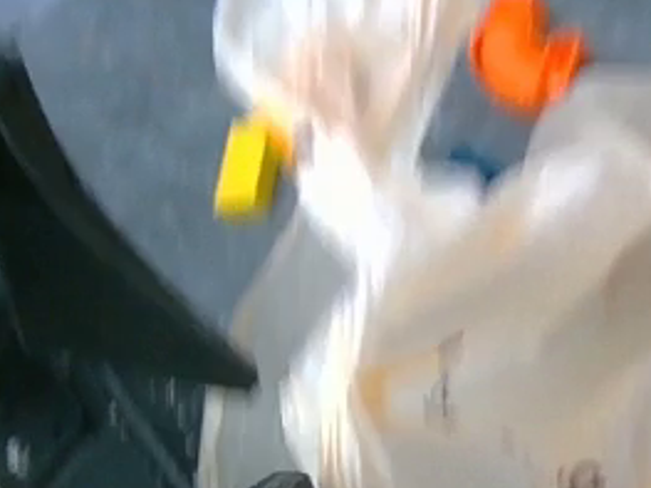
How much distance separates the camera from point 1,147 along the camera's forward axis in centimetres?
32.1

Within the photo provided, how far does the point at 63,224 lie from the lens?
0.328 meters

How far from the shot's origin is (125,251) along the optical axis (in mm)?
339

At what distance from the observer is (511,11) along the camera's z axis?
0.506 metres

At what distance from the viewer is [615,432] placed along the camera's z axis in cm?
19.8

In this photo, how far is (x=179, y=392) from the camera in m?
0.521

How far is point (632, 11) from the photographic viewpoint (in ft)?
1.597

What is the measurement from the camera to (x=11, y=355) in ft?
1.891

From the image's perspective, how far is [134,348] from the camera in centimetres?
35.2

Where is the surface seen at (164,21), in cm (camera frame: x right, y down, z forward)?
(-8.9, -13.0, 69.3)

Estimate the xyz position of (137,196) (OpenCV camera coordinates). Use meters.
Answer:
(-0.095, -0.023, 0.617)
